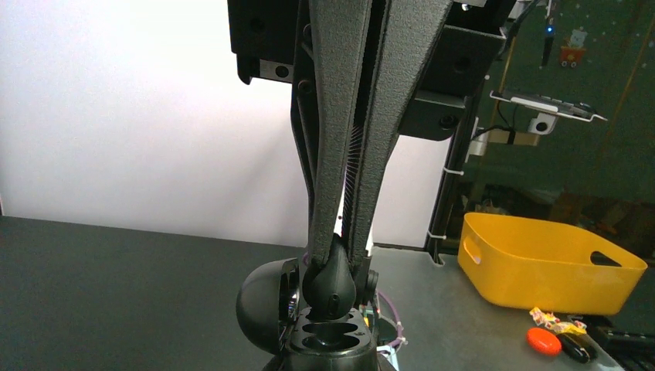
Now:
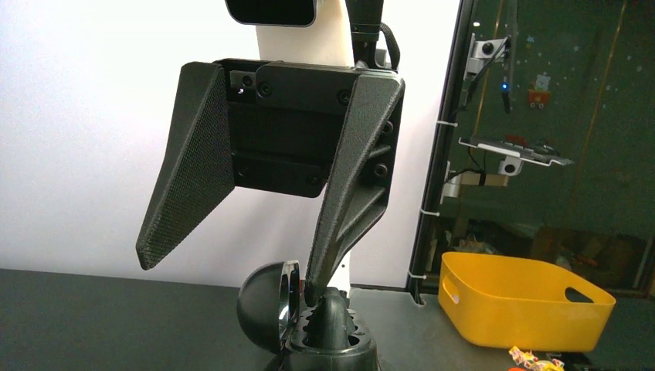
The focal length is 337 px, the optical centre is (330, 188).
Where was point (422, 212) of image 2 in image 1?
[445, 170]
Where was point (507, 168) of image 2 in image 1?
[539, 126]
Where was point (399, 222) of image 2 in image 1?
[420, 181]
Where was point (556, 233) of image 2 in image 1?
[577, 200]
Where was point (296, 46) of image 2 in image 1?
out of view
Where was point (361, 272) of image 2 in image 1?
[379, 231]
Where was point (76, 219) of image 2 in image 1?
[95, 172]
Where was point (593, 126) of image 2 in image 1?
[629, 87]
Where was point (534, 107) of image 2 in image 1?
[565, 65]
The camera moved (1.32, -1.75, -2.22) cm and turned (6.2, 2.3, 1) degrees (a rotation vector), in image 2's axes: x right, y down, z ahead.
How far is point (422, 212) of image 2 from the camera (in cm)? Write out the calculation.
Same point in image 1: (445, 170)
Lens distortion: small
Without the rotation = (445, 170) rotated by (-6.2, -2.3, -1) degrees = (430, 205)
Disparity in x = 430 - 422 = 8 px, too small to triangulate
Depth by eye: about 77.8 cm
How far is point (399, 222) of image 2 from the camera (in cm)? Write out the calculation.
Same point in image 1: (420, 181)
Lens distortion: small
Without the rotation = (420, 181) rotated by (-6.2, -2.3, -1) degrees = (406, 216)
Disparity in x = 406 - 399 = 7 px, too small to triangulate
Depth by eye: about 78.7 cm
